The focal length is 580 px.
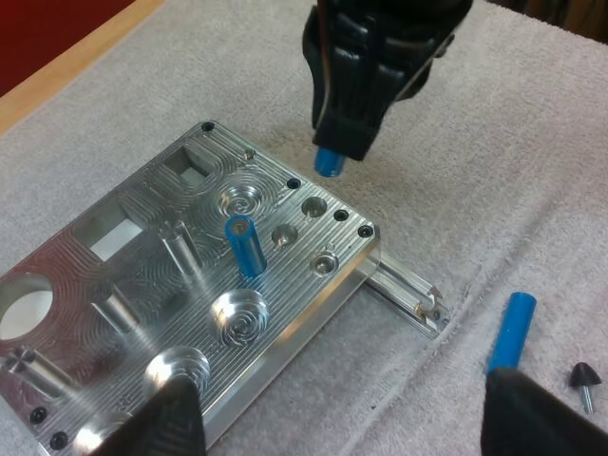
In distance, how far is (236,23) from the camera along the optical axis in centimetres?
63.0

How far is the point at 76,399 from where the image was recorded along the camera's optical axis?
35.0 cm

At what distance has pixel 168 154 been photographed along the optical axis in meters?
0.453

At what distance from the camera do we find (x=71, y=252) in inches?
16.12

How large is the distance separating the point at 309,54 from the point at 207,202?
0.207 m

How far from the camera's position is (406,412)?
15.11 inches

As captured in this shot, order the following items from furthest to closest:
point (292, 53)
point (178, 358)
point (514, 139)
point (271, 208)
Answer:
point (292, 53), point (514, 139), point (271, 208), point (178, 358)

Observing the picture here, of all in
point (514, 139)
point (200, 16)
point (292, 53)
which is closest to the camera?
point (514, 139)

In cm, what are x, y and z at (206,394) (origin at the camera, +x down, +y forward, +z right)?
(9.3, 34.5, -6.5)

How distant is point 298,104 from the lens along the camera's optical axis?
55.3cm

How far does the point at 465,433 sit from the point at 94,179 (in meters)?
0.376

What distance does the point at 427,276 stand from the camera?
1.436 feet

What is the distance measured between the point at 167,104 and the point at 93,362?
294mm

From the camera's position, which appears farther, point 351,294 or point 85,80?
point 85,80

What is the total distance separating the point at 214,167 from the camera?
1.454ft

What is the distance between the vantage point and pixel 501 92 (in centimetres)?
53.5

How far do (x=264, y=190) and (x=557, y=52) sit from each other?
1.083 ft

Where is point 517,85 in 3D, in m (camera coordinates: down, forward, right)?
(-0.141, 0.538, 0.186)

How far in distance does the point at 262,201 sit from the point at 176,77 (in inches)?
9.52

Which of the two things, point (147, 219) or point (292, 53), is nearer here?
point (147, 219)

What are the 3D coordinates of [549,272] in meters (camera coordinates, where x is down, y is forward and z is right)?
(0.025, 0.431, 0.173)

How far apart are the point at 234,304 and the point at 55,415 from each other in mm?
122

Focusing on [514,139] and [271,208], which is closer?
[271,208]
